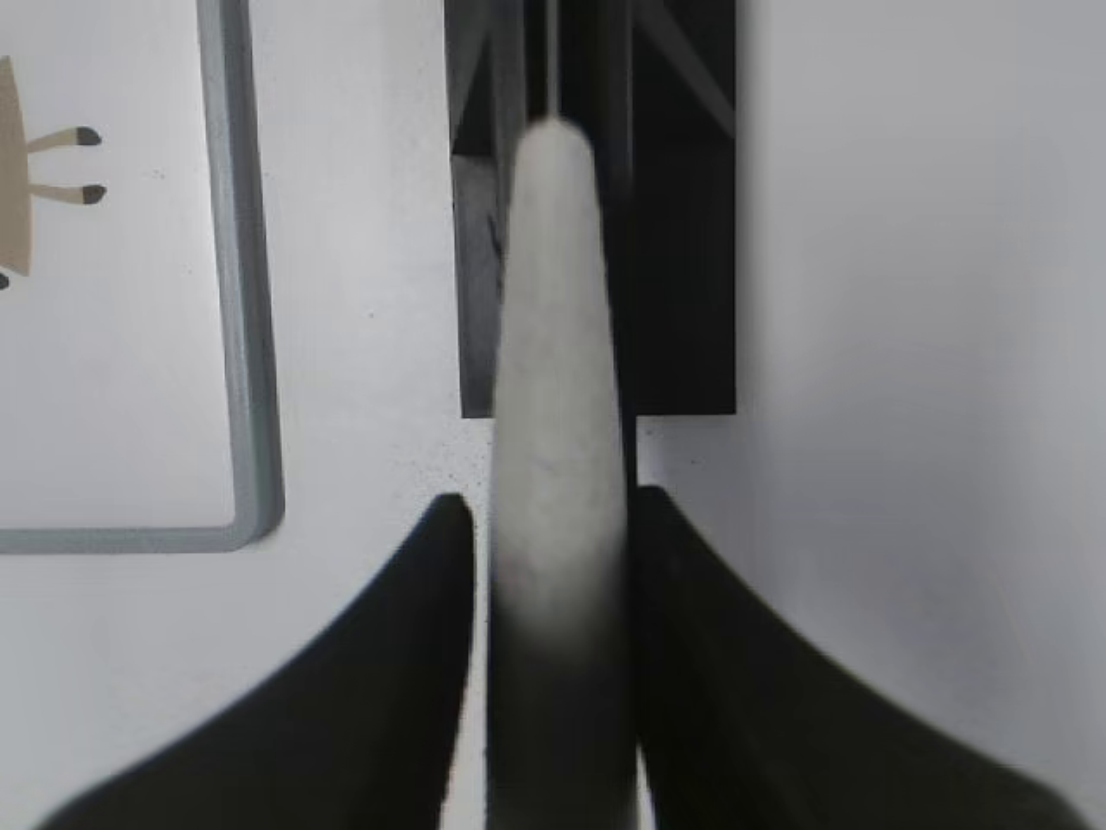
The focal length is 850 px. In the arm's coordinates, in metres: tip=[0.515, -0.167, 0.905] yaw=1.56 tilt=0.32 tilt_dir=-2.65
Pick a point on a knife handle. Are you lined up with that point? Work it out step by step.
Knife handle: pixel (557, 431)
Going straight down, the gripper lands at: (548, 561)
Offset right in the picture ~ 0.004 m
Offset up in the picture ~ 0.023 m
Picture right, in the arm's axes = (cos(yaw), sin(yaw)) = (cos(1.56), sin(1.56)) = (0.011, 1.000)
Picture up, in the arm's axes = (-sin(yaw), cos(yaw)) = (-1.000, 0.011)
Move = offset right * picture right + offset up * picture up = 0.004 * (0.011, 1.000) + 0.023 * (-1.000, 0.011) = (-0.023, 0.004) m
Target = tip + move = (0.515, -0.167) + (-0.023, 0.004) = (0.492, -0.163) m
Distance to move = sqrt((-0.023)**2 + 0.004**2) = 0.023 m
Lined up (within 0.02 m)? 0.023 >= 0.02, so no
